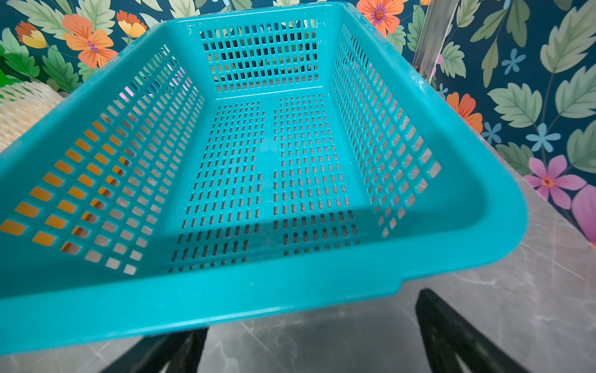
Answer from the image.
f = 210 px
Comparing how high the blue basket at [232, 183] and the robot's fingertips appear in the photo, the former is higher.
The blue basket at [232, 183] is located 6.6 in from the end effector's fingertips.
